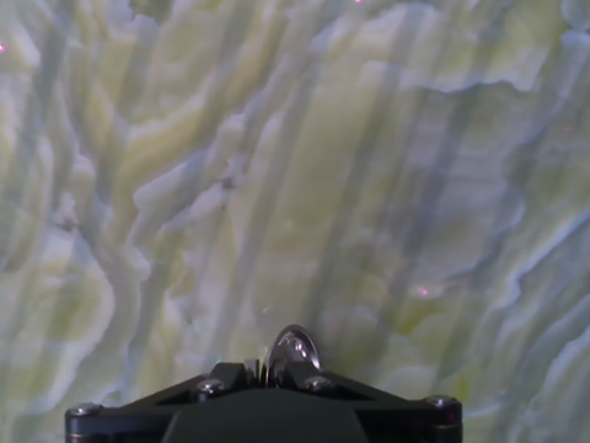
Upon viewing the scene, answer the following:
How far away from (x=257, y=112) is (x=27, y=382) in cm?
18.0

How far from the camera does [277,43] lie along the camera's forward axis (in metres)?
0.271

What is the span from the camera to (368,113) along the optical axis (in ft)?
0.918

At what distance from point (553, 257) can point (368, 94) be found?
13.1 cm

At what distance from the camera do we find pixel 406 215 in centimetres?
28.9

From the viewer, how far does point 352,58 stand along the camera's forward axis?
0.904 ft

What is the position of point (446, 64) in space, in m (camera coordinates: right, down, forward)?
(0.076, -0.078, 0.280)

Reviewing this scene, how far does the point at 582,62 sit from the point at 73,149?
0.847 feet

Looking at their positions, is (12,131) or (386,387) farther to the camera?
(386,387)

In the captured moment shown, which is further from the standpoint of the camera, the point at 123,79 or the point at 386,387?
the point at 386,387

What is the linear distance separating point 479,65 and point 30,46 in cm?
21.9

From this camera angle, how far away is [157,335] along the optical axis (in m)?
0.284

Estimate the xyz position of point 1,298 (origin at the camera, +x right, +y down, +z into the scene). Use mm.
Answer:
(-147, 38, 274)

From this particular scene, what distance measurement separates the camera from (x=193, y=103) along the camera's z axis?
0.271 metres

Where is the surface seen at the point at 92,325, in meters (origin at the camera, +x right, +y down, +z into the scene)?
(-0.103, 0.053, 0.280)

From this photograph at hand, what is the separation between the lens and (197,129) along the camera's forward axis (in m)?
0.273

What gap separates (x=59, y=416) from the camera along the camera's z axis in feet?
0.934

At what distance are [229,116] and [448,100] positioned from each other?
110mm

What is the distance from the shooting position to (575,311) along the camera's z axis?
0.304 m

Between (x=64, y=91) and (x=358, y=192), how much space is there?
0.500ft
